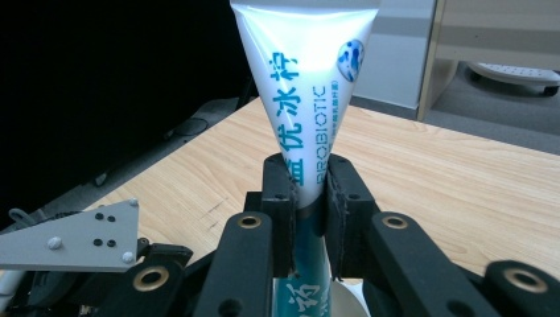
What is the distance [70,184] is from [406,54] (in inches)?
64.35

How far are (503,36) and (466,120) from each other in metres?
0.435

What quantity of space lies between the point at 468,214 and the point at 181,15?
1.510 meters

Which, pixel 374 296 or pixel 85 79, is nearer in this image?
pixel 374 296

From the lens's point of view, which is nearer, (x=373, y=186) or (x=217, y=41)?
(x=373, y=186)

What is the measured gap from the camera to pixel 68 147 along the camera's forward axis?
1226 mm

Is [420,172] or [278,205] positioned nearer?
[278,205]

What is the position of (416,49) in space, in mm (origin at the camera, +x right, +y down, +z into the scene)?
(604, -479, 1258)

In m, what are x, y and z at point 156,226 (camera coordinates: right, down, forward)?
(-0.144, 0.080, 0.334)

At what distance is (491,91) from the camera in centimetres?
156.0

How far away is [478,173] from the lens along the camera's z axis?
0.326 meters

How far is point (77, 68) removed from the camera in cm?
113.9

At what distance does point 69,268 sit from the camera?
13.9 cm

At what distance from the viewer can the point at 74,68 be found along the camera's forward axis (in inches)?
44.54

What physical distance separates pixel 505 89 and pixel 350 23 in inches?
77.13

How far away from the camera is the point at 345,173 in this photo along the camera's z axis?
0.290 ft

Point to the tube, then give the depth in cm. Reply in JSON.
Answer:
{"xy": [307, 99], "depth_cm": 7.8}

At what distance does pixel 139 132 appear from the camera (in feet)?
4.816
